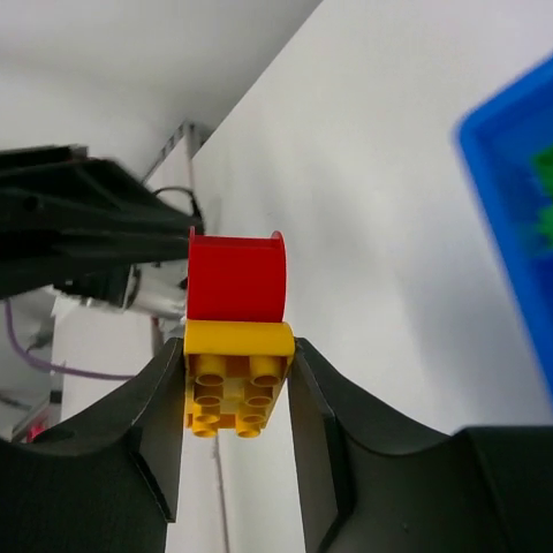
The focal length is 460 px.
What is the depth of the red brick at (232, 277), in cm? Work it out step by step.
True size ≈ 3.1 cm
Endpoints: (188, 277), (286, 277)
Size in the image = 286 - 188 = 98 px
Distance = focal length × true size / size in the image = 460 × 3.1 / 98 = 14.6 cm
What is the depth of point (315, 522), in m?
0.10
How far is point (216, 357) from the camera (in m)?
0.14
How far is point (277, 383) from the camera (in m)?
0.14
